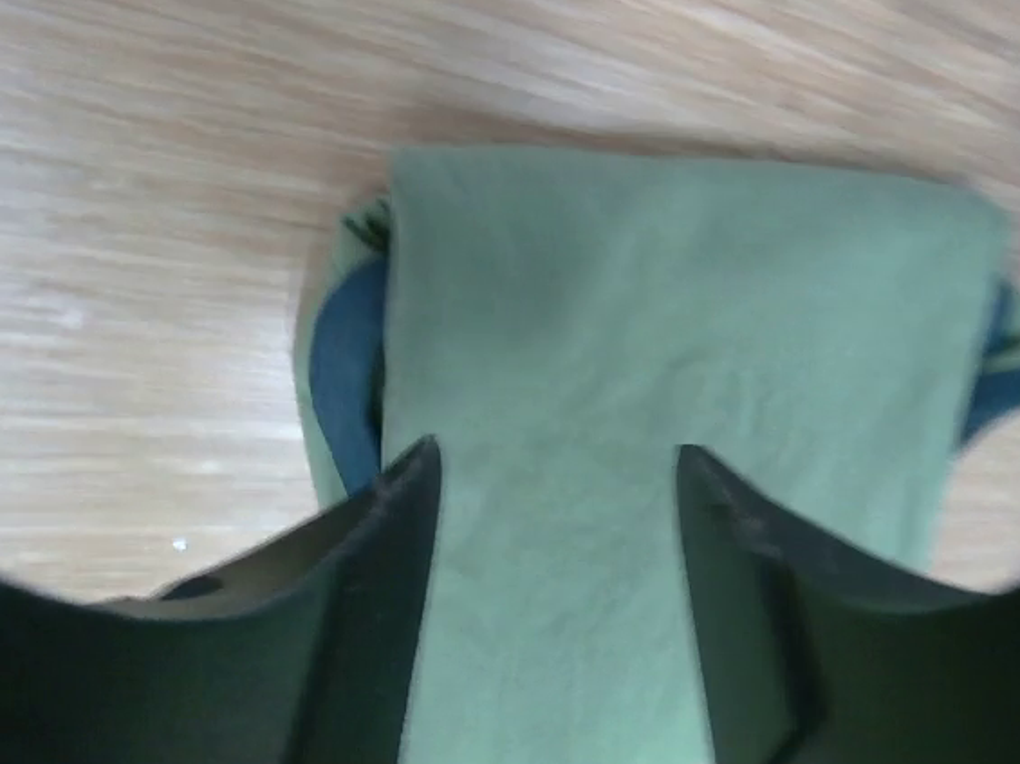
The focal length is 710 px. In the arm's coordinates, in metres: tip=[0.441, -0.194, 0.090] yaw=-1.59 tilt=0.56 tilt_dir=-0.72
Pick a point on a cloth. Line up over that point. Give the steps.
Cloth: pixel (596, 311)
Going straight down, the gripper lands at: (521, 389)
Offset right in the picture ≈ 0.021 m
Offset up in the picture ≈ 0.016 m
Picture right, in the arm's axes = (cos(yaw), sin(yaw)) = (cos(-1.59), sin(-1.59)) = (-0.019, -1.000)
Picture up, in the arm's axes = (-sin(yaw), cos(yaw)) = (1.000, -0.019)
Move = offset right × picture right + offset up × picture up = 0.021 × (-0.019, -1.000) + 0.016 × (1.000, -0.019) = (0.016, -0.021) m
Target = tip + move = (0.441, -0.194) + (0.016, -0.021) = (0.457, -0.215) m
Length of the move = √(0.016² + (-0.021)²) = 0.026 m
Lined up already (within 0.02 m)? 0.026 ≥ 0.02, so no
